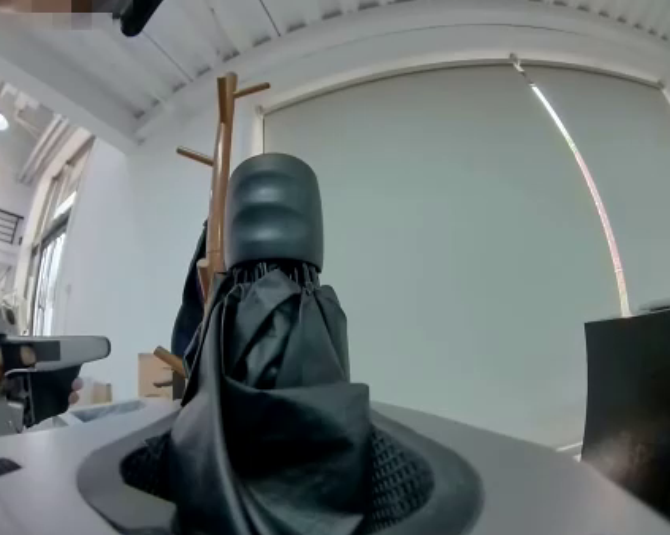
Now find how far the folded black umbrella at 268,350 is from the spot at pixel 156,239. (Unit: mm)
1684
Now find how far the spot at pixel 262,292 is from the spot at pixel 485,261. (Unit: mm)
1215
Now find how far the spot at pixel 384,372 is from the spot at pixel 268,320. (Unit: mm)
1077
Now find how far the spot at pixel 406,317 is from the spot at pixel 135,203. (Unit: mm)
2056
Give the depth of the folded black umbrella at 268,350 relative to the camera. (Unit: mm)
78
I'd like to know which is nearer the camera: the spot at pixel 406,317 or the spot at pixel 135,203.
spot at pixel 406,317
